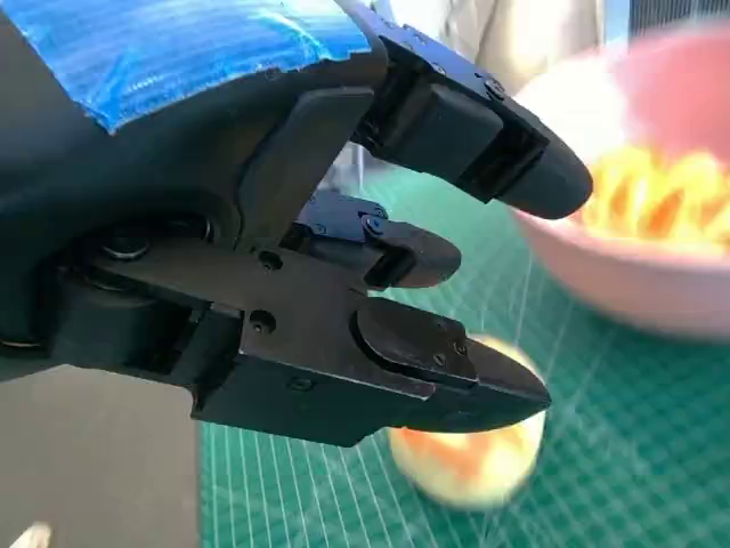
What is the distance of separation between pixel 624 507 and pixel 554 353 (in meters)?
0.081

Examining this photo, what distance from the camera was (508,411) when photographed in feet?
0.296

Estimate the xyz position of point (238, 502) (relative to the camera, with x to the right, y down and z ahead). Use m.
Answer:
(-0.069, 0.125, 0.245)

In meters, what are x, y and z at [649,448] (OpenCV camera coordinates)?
(0.127, 0.076, 0.196)

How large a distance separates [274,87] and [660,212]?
21.4 centimetres

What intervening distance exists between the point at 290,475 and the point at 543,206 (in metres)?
0.203

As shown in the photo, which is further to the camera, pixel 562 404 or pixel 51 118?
pixel 562 404

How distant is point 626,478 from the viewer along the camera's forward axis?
0.191 metres

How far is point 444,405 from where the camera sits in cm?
8.2

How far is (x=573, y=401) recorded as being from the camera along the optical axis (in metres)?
0.223

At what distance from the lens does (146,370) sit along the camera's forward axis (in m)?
0.068

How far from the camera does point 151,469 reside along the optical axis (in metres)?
0.283

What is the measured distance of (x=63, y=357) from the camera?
2.49 inches

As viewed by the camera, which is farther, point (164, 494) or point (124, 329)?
point (164, 494)

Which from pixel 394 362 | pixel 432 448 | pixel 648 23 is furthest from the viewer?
pixel 648 23

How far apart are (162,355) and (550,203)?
97mm

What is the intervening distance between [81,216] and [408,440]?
0.174m

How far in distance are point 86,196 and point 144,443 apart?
300mm

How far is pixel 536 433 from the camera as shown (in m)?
0.189

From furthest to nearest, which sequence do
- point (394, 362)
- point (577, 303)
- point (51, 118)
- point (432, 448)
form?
point (577, 303) > point (432, 448) > point (394, 362) > point (51, 118)

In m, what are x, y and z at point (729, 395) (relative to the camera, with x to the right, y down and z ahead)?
(0.165, 0.053, 0.200)

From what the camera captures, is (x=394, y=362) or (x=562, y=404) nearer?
(x=394, y=362)

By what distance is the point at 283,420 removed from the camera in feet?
0.241
